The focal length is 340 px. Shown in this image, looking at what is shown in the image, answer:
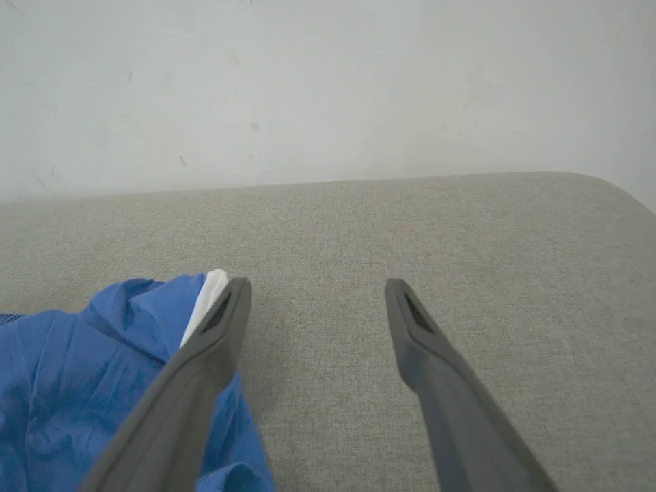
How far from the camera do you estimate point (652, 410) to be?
0.601 feet

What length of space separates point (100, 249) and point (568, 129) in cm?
60.9

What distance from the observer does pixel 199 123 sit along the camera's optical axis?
0.496 metres

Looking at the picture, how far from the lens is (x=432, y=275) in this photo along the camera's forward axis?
0.276 meters

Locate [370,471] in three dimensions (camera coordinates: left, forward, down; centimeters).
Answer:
(-2.3, 16.8, 12.0)

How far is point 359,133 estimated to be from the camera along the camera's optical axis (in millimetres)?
499

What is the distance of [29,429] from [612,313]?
378 mm

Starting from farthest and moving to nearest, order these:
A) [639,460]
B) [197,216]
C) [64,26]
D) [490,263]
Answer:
[64,26], [197,216], [490,263], [639,460]

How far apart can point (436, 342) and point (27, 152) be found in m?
0.704

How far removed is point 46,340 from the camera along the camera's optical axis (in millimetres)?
182

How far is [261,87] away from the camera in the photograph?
1.521ft

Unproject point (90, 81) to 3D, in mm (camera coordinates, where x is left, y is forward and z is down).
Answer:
(326, 463, -226)

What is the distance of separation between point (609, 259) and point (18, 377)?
0.430 m

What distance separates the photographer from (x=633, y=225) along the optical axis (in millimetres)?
327

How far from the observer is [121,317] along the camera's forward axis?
206 millimetres

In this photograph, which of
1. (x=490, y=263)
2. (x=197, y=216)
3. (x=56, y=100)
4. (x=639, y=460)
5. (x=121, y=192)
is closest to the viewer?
(x=639, y=460)

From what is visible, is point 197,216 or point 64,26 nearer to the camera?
point 197,216

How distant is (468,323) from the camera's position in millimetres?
236

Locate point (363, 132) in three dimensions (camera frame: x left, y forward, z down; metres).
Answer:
(-0.051, 0.497, -0.163)

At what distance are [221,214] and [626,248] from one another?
1.309 ft

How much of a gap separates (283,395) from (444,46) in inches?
17.28

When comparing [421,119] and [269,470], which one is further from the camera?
[421,119]

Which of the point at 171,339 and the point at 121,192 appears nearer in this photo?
the point at 171,339
